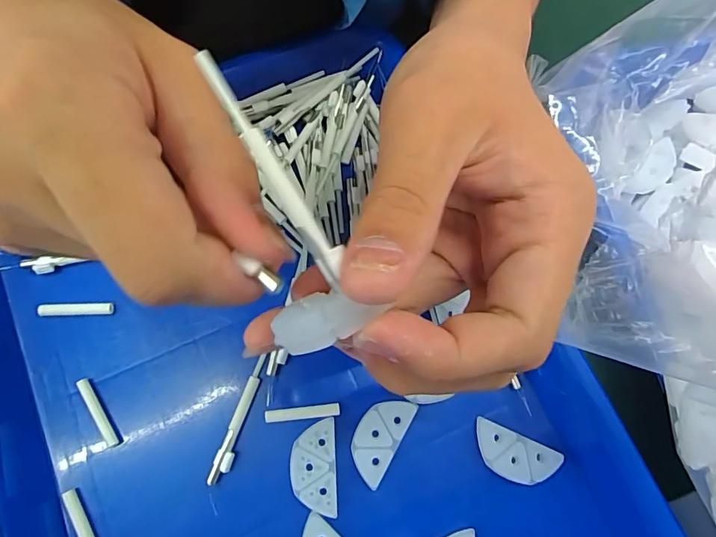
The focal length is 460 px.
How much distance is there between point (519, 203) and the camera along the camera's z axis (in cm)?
13.0

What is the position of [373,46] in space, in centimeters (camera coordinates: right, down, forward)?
(0.8, -11.7, 24.4)

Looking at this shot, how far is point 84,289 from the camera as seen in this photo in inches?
8.97

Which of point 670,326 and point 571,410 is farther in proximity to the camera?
point 571,410

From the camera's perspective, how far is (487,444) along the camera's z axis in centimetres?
20.8

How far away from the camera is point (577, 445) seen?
0.677 ft

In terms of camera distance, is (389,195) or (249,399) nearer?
(389,195)

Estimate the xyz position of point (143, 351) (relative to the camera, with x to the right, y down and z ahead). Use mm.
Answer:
(-102, 40, 220)

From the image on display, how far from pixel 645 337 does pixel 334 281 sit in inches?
5.25

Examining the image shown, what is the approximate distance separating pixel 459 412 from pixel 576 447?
53 mm

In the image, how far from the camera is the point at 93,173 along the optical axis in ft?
0.328

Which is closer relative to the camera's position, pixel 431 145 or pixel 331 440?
pixel 431 145

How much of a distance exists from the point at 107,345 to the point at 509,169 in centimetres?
19.6

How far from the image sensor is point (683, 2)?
0.218m

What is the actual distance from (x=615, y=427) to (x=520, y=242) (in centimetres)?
11.8

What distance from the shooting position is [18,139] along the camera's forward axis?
0.098 meters

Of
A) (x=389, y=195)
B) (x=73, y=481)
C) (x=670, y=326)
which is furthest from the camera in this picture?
(x=73, y=481)

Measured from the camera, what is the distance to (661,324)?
0.568ft

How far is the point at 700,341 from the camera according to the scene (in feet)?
0.510

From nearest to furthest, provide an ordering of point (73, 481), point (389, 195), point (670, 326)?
1. point (389, 195)
2. point (670, 326)
3. point (73, 481)

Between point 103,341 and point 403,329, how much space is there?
172 millimetres

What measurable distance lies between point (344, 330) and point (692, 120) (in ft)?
0.805

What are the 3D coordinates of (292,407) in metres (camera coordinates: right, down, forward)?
(-0.030, 0.064, 0.212)
